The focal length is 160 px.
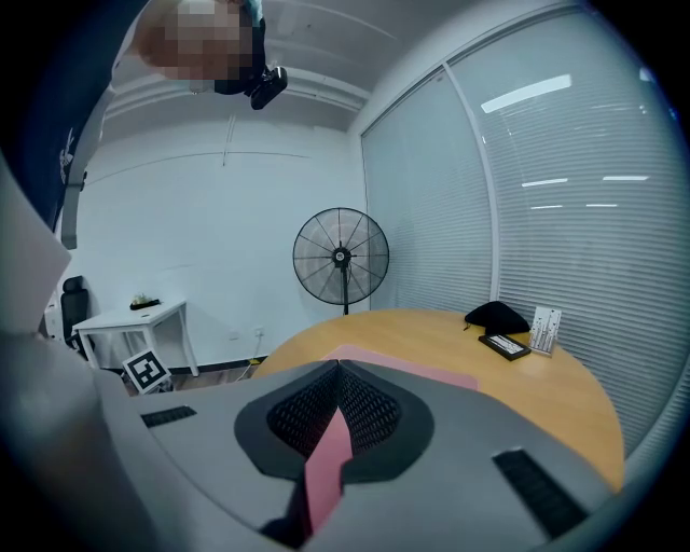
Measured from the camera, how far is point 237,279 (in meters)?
1.231

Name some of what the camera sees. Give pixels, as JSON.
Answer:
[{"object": "mat", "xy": [323, 463]}]

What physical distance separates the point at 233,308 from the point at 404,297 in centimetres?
140.4

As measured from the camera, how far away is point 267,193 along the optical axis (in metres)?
1.254

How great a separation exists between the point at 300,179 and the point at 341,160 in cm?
50.5

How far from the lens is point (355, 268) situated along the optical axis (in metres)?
1.265

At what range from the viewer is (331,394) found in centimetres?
9.2

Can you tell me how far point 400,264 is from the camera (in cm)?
116.7

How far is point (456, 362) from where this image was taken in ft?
1.180

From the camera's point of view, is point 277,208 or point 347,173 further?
point 347,173

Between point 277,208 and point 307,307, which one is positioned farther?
point 307,307

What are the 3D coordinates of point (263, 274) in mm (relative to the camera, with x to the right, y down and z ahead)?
(-686, -36, 1316)

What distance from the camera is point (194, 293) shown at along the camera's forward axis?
42.52 inches

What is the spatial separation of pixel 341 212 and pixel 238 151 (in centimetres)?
113.0

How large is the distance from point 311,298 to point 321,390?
1.451 meters

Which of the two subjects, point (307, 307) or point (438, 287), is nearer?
point (438, 287)

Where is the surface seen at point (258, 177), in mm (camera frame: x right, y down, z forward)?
(-749, -889, 1201)

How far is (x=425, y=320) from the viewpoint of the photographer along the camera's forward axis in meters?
0.664
